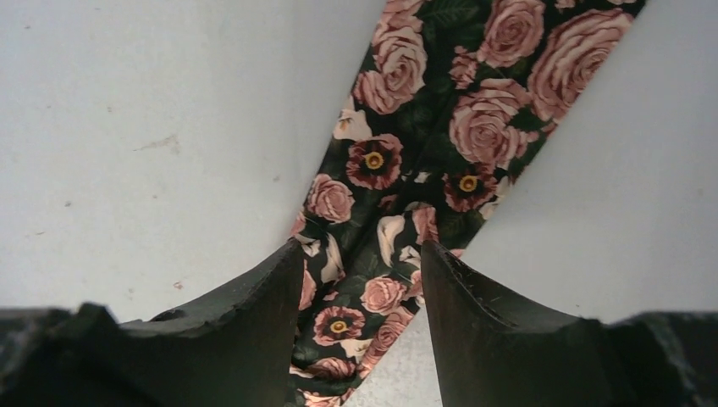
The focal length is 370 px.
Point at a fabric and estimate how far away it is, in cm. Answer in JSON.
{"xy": [479, 67], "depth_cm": 12.4}
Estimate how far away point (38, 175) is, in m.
0.169
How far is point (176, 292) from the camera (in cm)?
18.2
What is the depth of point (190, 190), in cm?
16.2
